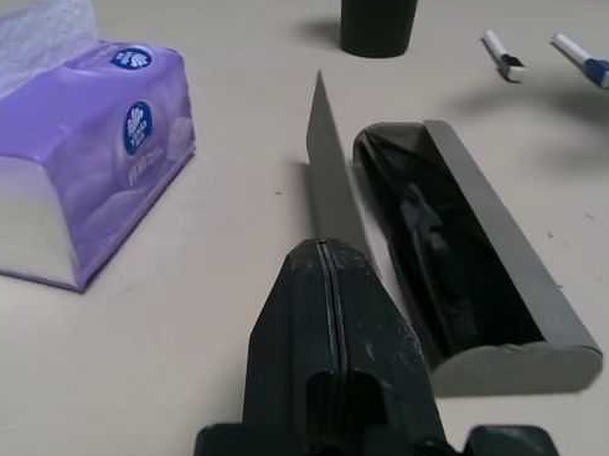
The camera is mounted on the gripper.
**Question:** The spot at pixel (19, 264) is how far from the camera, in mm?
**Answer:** About 198 mm from the camera.

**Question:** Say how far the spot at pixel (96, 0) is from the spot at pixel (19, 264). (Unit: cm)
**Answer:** It's about 49.5 cm.

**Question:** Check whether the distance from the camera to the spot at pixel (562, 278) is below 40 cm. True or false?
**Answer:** true

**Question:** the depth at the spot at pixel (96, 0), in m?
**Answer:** About 0.575 m.

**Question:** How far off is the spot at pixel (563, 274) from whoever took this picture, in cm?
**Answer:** It's about 22.0 cm away.

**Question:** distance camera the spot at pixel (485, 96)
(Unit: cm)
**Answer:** Roughly 37.2 cm from the viewpoint.

